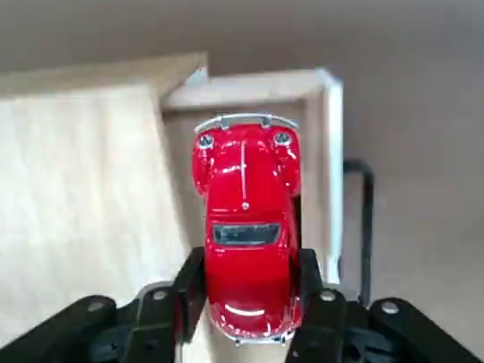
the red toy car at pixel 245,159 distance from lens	13.7 cm.
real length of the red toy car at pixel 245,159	9.3 cm.
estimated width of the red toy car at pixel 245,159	3.7 cm.
